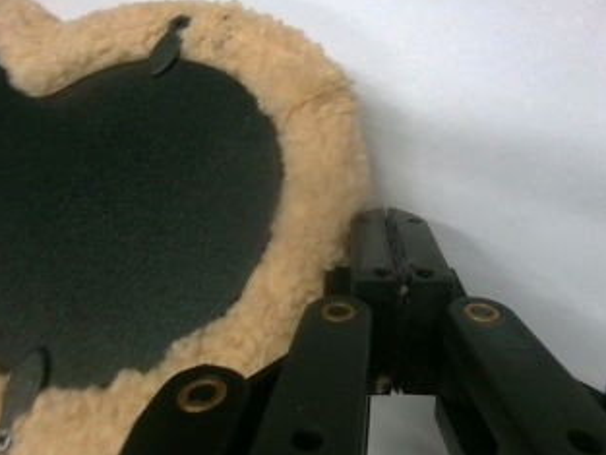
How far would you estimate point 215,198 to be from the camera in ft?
0.46

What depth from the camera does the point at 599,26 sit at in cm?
12.8

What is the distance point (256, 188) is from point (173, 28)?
0.272 ft

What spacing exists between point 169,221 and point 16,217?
69mm

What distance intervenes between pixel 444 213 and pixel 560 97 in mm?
53

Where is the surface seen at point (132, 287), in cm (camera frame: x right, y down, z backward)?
(-5.2, 1.8, -13.5)

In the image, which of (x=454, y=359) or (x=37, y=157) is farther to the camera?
(x=37, y=157)

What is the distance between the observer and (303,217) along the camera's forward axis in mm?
116

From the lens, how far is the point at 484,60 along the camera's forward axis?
0.444 feet

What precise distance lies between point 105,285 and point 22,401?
0.122ft

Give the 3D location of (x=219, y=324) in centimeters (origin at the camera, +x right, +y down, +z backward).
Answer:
(-2.2, 2.6, -11.6)

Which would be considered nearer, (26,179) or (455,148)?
(455,148)

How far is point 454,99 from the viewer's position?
0.437ft

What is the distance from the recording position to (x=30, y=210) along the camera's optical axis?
0.17 meters

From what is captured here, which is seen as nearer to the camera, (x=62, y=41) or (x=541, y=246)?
(x=541, y=246)

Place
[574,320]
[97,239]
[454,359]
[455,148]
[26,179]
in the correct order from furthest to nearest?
[26,179] → [97,239] → [455,148] → [574,320] → [454,359]

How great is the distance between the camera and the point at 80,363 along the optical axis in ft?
0.41

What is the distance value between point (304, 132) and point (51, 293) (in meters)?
0.10

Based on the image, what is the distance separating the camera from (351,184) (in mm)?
111

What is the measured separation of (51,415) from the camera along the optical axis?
0.12 m

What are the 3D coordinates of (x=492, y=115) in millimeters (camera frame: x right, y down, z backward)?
(60, -36, -128)

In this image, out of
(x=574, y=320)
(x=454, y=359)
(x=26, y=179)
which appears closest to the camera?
(x=454, y=359)

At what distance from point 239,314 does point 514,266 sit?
7.6 cm
